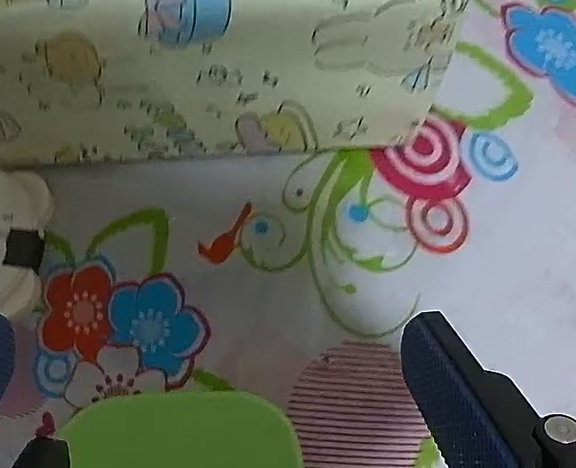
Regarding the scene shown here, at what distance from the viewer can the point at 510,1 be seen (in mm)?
296

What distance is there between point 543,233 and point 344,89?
0.390ft

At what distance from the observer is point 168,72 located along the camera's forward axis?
0.555 ft

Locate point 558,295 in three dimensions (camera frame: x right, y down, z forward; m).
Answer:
(0.122, 0.030, 0.219)

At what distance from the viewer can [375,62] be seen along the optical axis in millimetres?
182

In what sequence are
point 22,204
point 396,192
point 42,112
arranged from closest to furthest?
1. point 42,112
2. point 22,204
3. point 396,192

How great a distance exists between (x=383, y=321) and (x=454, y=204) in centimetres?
6.4

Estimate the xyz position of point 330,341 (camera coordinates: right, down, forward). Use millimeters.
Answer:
(17, 42, 205)

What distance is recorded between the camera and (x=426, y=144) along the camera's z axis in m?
0.246

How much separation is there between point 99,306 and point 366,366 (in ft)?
0.352

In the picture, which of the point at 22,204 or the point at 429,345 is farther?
the point at 22,204

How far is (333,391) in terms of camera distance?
0.646 ft

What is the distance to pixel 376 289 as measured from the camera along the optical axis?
215mm

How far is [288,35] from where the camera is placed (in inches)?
6.38

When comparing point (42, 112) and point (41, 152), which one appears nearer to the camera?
point (42, 112)

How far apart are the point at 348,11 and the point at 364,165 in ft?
0.302

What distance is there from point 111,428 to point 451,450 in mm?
129

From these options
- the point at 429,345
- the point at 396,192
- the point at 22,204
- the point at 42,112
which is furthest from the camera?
the point at 396,192

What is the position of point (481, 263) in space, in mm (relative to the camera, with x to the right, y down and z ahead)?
(84, 14, 223)

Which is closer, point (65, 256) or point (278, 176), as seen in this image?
point (65, 256)

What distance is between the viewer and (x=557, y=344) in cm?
21.0

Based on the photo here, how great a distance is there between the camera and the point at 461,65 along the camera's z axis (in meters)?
0.267

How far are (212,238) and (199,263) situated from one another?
0.039 ft
